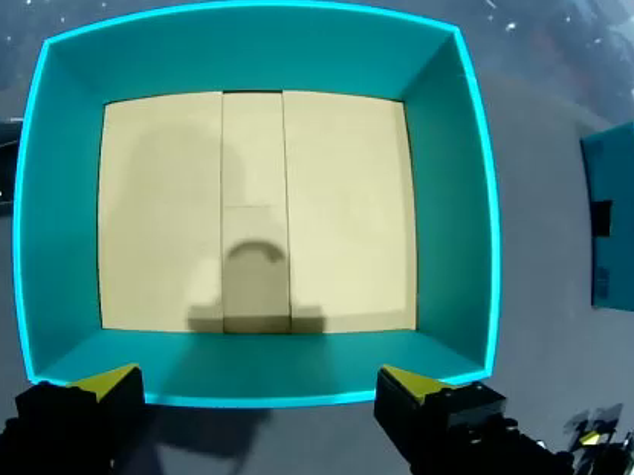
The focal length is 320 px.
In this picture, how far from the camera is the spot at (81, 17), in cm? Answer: 29.5
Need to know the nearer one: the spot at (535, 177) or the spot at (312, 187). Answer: spot at (312, 187)
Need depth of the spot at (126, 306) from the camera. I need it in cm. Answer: 29.9
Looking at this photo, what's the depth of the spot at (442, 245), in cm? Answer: 30.1
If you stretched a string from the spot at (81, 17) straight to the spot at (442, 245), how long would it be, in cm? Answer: 56.4
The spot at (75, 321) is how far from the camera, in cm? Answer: 24.1
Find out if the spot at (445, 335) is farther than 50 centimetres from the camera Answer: Nope.
